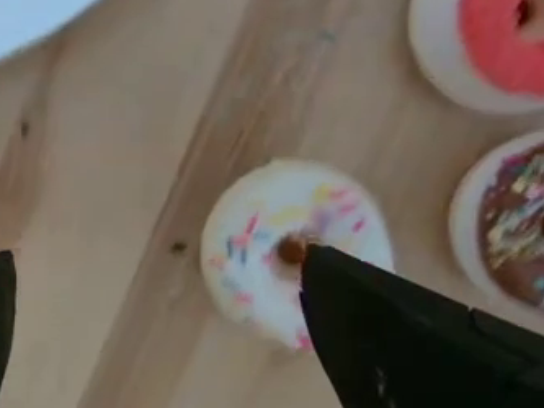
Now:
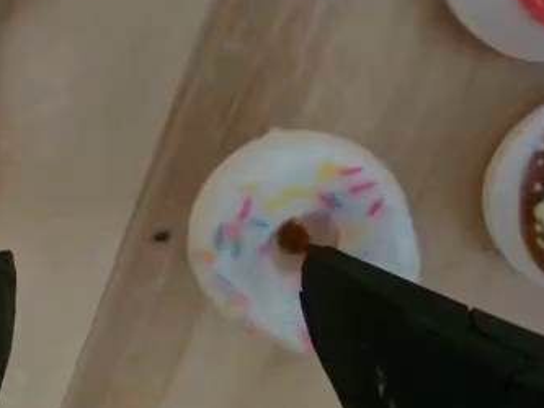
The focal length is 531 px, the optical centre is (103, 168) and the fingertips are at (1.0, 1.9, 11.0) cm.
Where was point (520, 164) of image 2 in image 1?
[477, 195]
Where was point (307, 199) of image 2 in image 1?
[303, 217]
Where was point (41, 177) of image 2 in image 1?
[77, 190]
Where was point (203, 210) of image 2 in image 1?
[214, 225]
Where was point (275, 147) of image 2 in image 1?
[277, 173]
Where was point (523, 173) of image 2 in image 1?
[479, 203]
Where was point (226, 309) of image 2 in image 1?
[232, 310]
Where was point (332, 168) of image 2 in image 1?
[324, 191]
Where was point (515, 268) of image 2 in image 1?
[474, 282]
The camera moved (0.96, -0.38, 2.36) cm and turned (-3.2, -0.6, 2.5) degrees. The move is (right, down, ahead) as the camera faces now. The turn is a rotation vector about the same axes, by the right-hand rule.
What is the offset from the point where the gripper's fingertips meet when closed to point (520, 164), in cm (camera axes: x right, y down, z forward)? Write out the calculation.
Match in image 1: (477, 195)
Lens distortion: small
With the camera's turn undone = (477, 195) rotated by (3.2, 0.6, -2.5) degrees = (485, 149)
Disparity in x = 485 - 520 = -35 px
Pixels from centre = 485 - 103 = 382 px
Depth = (focal length * move right - pixels from centre * move ahead) / disparity = (531 * 0.96 - 382 * 2.36) / (-35) = (509.76 - 901.52) / (-35) = -391.76 / (-35) = 11.2 cm
Right of the camera = (x - centre x) * depth / focal length = (520 - 103) * 11.2 / 531 = 8.8 cm
Down from the camera = (y - centre y) * depth / focal length = (164 - 168) * 11.2 / 531 = -0.1 cm
From the fingertips = (right, down, depth) - fingertips = (8.8, -0.1, 11.2) - (1.0, 1.9, 11.0) = (7.8, -2.0, 0.2) cm
Would the fingertips close on that exact spot? no
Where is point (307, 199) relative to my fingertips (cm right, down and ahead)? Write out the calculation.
Match in image 1: (303, 217)
Lens distortion: small
With the camera's turn undone = (303, 217) rotated by (3.2, 0.6, -2.5) degrees = (310, 178)
Disparity in y = 178 - 199 = -21 px
Pixels from centre = 178 - 168 = 10 px
Depth = (focal length * move down - pixels from centre * move ahead) / disparity = (531 * (-0.38) - 10 * 2.36) / (-21) = (-201.78 - 23.6) / (-21) = -225.38 / (-21) = 10.7 cm
Right of the camera = (x - centre x) * depth / focal length = (307 - 103) * 10.7 / 531 = 4.1 cm
Down from the camera = (y - centre y) * depth / focal length = (199 - 168) * 10.7 / 531 = 0.6 cm
From the fingertips = (right, down, depth) - fingertips = (4.1, 0.6, 10.7) - (1.0, 1.9, 11.0) = (3.1, -1.3, -0.3) cm
Would the fingertips close on that exact spot? maybe
